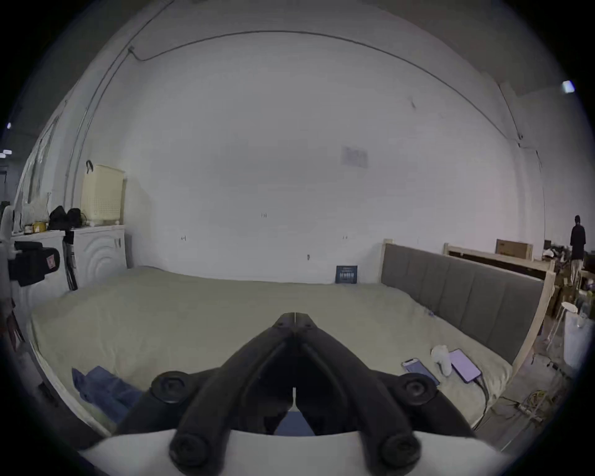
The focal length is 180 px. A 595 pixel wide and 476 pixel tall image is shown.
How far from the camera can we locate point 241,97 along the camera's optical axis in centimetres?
112.0

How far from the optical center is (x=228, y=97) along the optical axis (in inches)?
43.52

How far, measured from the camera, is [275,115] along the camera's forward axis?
1167 millimetres

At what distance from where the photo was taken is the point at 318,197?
1258mm

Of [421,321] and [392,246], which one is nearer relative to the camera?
[421,321]

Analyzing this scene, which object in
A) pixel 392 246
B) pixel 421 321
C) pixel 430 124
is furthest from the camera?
pixel 430 124

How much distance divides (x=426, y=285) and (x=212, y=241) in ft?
4.591

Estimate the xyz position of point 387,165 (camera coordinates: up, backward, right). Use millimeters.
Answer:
(615, -1287, 758)

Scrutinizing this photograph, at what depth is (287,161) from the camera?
3.983 ft

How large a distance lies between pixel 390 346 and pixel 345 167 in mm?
1201

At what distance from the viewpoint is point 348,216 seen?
129.0 cm

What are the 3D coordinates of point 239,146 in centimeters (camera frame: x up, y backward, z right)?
(69.5, -116.8, -43.6)

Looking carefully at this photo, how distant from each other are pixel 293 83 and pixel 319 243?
4.600ft

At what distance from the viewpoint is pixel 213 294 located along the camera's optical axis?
34.47 inches

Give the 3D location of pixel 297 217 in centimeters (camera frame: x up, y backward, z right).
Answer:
(14.8, -125.5, -0.4)

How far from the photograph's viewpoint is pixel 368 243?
1321 mm

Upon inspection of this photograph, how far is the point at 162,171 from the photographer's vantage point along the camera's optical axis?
111.7cm

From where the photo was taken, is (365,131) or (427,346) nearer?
(427,346)

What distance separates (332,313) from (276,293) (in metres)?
0.369

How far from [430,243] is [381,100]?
147.2 centimetres

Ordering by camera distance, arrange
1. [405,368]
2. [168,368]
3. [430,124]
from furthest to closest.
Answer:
[430,124] → [405,368] → [168,368]

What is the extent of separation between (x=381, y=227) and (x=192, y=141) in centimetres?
169.3

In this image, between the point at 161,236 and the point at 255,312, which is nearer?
the point at 255,312
